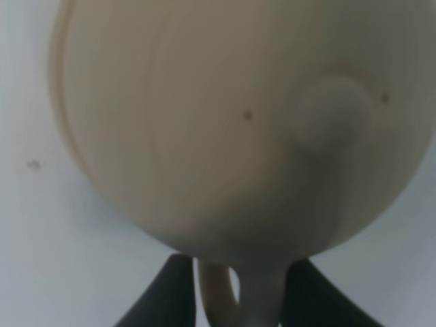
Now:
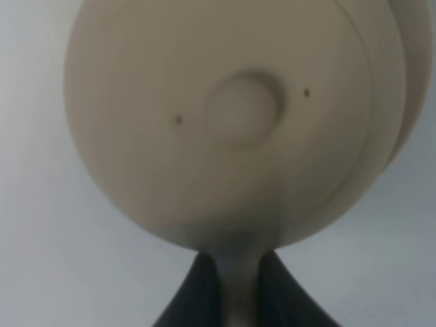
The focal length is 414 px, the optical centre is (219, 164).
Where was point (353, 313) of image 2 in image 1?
hidden
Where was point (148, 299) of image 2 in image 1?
[77, 297]
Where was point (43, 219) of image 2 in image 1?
out of view
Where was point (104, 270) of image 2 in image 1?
[24, 265]
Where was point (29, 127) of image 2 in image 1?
out of view
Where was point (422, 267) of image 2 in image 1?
[370, 261]
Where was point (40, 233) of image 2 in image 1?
out of view
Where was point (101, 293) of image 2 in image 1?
[20, 290]
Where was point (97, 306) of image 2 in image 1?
[15, 306]
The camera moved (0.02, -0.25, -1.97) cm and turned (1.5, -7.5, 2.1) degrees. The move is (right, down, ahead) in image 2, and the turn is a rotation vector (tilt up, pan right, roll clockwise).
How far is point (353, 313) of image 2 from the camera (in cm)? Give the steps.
In image 1: hidden, so can't triangulate
Estimated depth ≈ 22.2 cm
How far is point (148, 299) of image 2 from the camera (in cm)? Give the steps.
In image 1: (77, 297)
Lens distortion: small
Corrected for the turn = (77, 297) rotated by (-1.5, 7.5, -2.1) degrees = (139, 308)
Shift in x = 139 − 148 = -9 px, too small to triangulate
Estimated depth ≈ 19.5 cm
